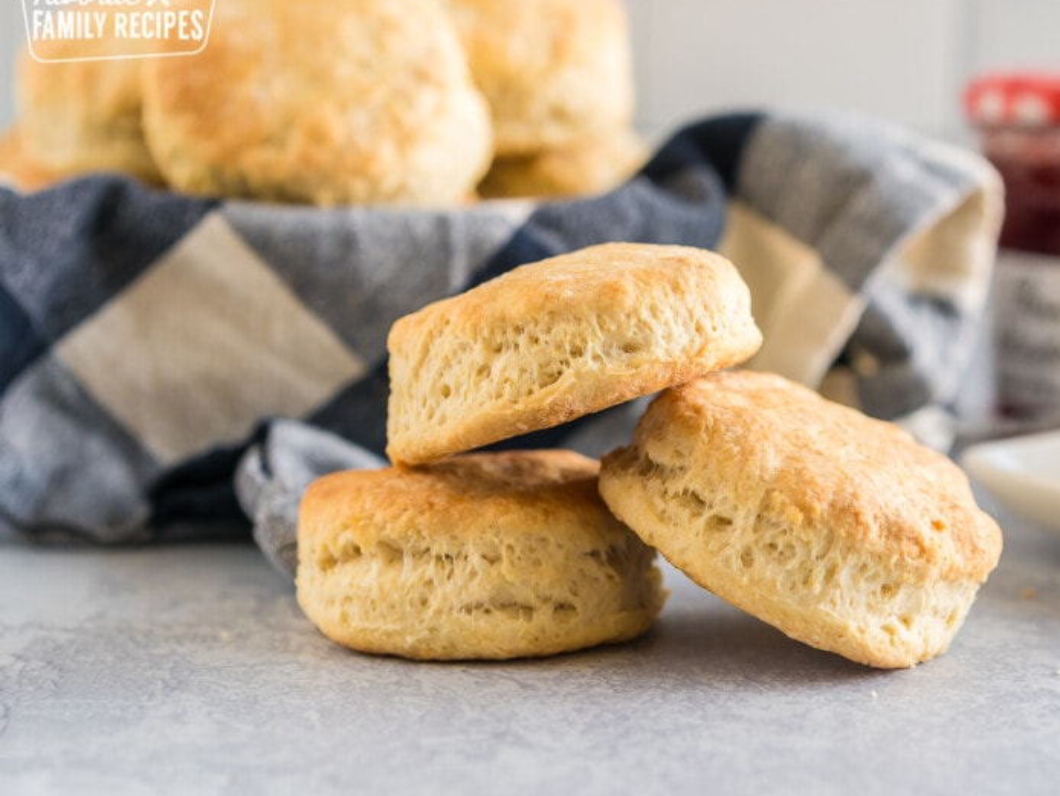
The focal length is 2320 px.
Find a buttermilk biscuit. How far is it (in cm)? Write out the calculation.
Position in the image: (805, 515)
Edges: (634, 436), (973, 595)
Size in pixels = sqrt((973 - 634)^2 + (595 - 436)^2) = 374 px
Actual size ≈ 6.2 cm
Depth = focal length * actual size / size in pixels = 2320 * 6.2 / 374 = 38.5 cm
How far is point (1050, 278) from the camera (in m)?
0.59
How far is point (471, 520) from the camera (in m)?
0.39
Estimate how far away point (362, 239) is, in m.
0.47
